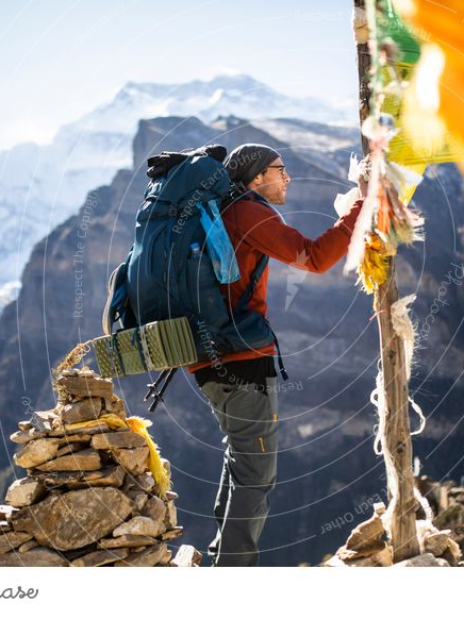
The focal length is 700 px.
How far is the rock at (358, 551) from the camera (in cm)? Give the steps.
Edge pixels: (337, 550), (387, 550)
Actual span: about 33.4 cm
Span in pixels = 387 - 337 = 50 px
Depth = focal length * actual span / span in pixels = 700 * 33.4 / 50 = 467.6 cm
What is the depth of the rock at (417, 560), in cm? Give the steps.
Edge pixels: (393, 564), (449, 564)
Actual span: about 34.7 cm
Span in pixels = 449 - 393 = 56 px
Depth = focal length * actual span / span in pixels = 700 * 34.7 / 56 = 433.8 cm
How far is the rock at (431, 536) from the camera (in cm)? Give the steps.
Edge pixels: (430, 522), (430, 553)
Actual span: about 20.6 cm
Span in pixels = 553 - 522 = 31 px
Depth = focal length * actual span / span in pixels = 700 * 20.6 / 31 = 465.2 cm
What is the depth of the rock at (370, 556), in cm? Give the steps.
Edge pixels: (340, 557), (392, 554)
Actual span: about 34.6 cm
Span in pixels = sqrt((392 - 340)^2 + (557 - 554)^2) = 52 px
Depth = focal length * actual span / span in pixels = 700 * 34.6 / 52 = 465.8 cm
